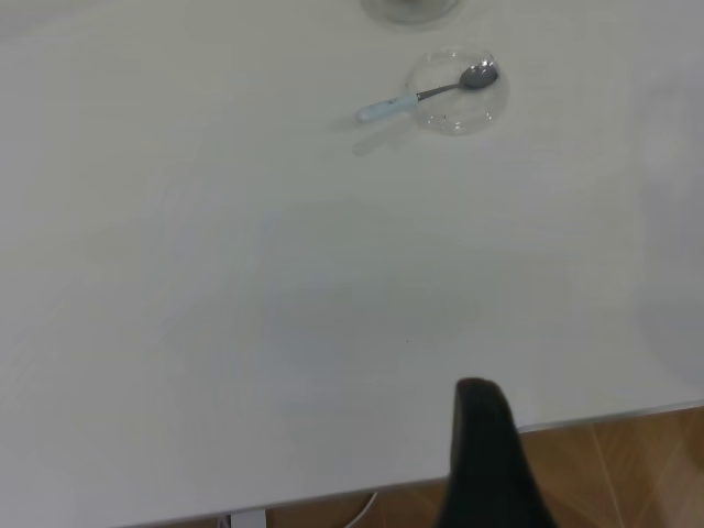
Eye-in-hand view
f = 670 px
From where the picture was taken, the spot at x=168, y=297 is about 50.6 centimeters away.
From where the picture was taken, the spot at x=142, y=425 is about 46.4 centimeters away.
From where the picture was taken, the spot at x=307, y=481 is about 44.2 centimeters away.
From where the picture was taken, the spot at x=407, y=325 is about 48.8 centimeters away.
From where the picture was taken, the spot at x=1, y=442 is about 46.3 centimeters away.
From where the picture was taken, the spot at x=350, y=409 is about 46.2 centimeters away.
